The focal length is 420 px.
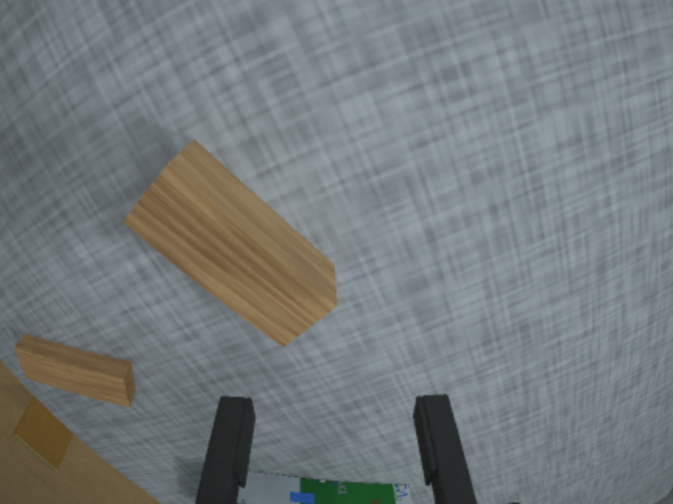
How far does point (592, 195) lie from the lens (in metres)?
0.183

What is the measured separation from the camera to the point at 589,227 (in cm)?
19.3

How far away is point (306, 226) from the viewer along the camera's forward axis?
7.32 inches

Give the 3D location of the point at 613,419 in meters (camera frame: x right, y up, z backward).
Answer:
(0.242, -0.150, -0.290)

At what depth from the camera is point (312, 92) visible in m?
0.157

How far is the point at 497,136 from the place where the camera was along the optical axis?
0.551 feet

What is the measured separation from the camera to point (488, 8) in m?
0.140

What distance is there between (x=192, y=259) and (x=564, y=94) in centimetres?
17.5

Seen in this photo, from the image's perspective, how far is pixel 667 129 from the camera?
0.166m

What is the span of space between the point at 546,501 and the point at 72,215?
50.2 centimetres

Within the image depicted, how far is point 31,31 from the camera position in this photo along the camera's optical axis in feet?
0.433

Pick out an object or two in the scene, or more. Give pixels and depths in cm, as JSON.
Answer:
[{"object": "block", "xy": [234, 246], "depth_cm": 15.2}]

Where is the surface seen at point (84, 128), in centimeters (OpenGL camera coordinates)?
(-11.3, 5.4, -15.7)

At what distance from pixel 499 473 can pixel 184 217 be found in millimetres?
332

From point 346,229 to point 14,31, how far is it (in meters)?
0.185
